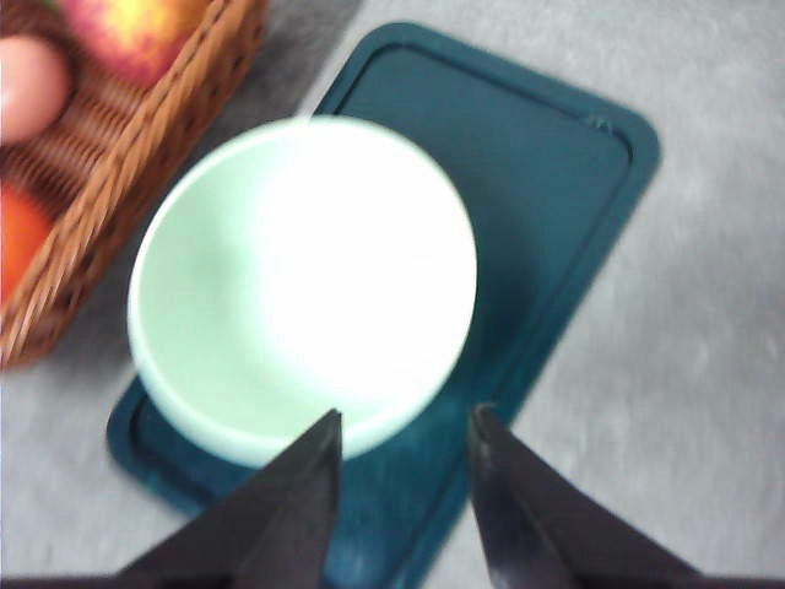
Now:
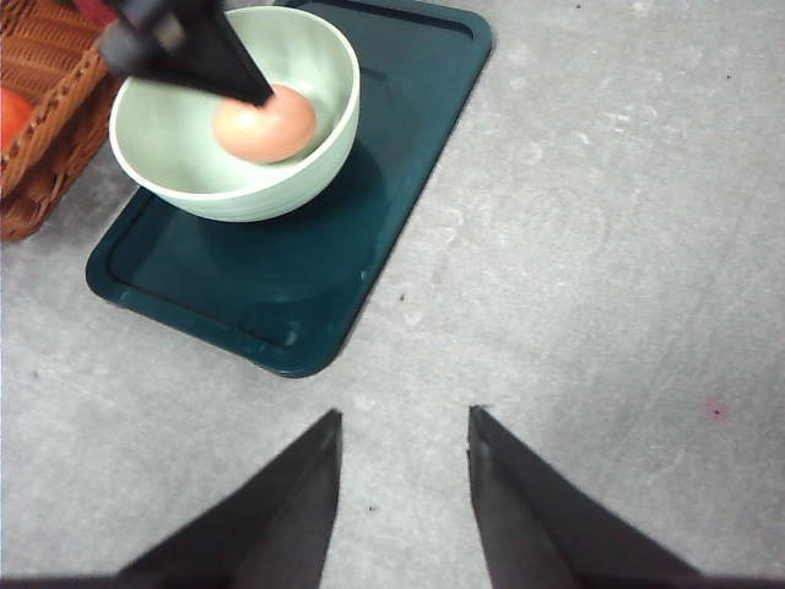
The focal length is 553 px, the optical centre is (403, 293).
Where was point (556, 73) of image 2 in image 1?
[744, 229]
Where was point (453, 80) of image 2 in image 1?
[594, 220]
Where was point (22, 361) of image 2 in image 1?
[36, 533]
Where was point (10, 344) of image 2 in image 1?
[22, 506]
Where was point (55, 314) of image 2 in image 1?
[72, 478]
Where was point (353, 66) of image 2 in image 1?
[470, 266]
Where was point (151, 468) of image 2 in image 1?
out of view
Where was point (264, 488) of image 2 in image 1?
on the gripper
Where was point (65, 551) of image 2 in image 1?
out of view
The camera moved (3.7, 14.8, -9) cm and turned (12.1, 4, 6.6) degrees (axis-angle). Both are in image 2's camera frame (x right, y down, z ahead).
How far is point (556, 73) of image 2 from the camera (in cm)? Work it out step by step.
Match in image 1: (744, 229)
Lens distortion: small
Without the rotation = (744, 229) rotated by (-12.1, -4, -6.6) degrees = (688, 311)
Disparity in y = 311 - 73 = 238 px
Pixels from centre = 311 - 293 = 18 px
Depth = (focal length * move down - pixels from centre * move ahead) / disparity = (553 * 14.8 - 18 * (-9)) / 238 = (8184.4 - (-162)) / 238 = 8346.4 / 238 = 35.1 cm
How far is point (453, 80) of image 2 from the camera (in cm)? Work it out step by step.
Match in image 1: (594, 220)
Lens distortion: small
Without the rotation = (594, 220) rotated by (-12.1, -4, -6.6) degrees = (548, 319)
Disparity in y = 319 - 80 = 239 px
Pixels from centre = 319 - 293 = 26 px
Depth = (focal length * move down - pixels from centre * move ahead) / disparity = (553 * 14.8 - 26 * (-9)) / 239 = (8184.4 - (-234)) / 239 = 8418.4 / 239 = 35.2 cm
